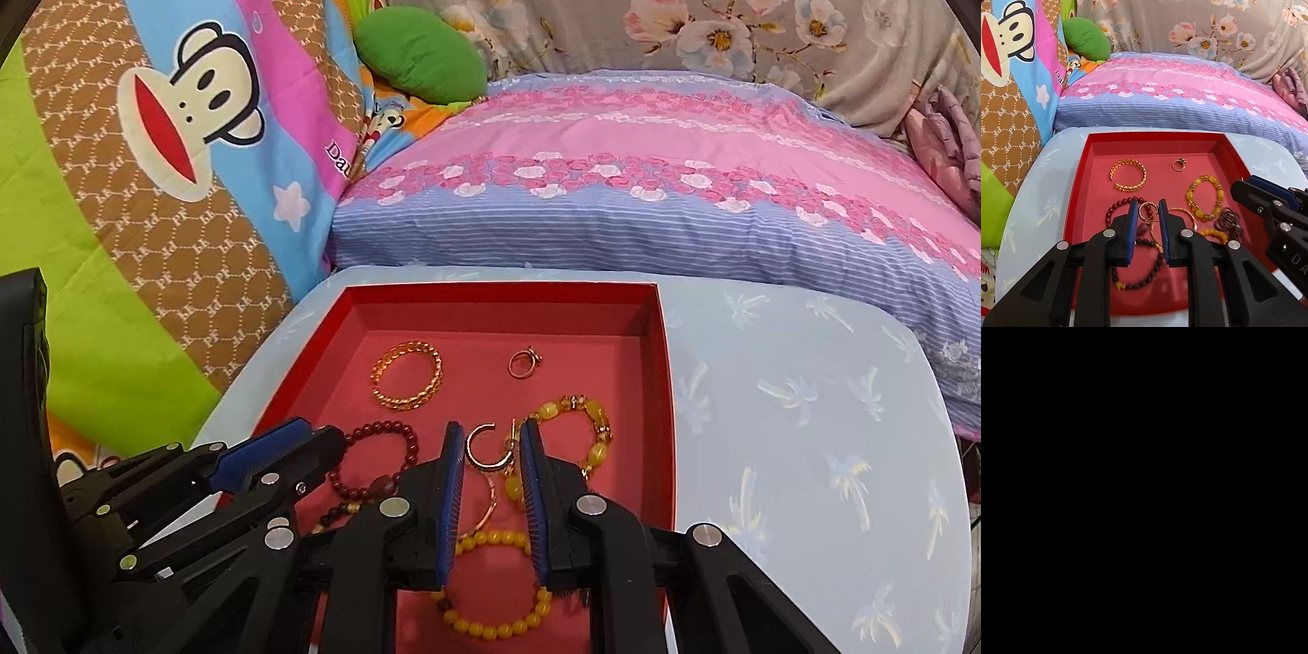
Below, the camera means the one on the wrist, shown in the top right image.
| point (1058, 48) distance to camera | 36 centimetres |
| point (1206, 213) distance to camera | 20 centimetres |
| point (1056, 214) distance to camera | 19 centimetres |
